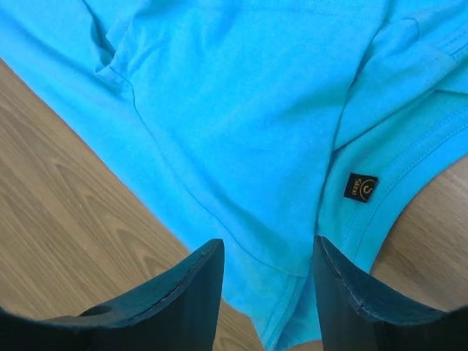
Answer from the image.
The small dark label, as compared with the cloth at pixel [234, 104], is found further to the right in the image.
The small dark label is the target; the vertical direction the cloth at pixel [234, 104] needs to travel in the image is down.
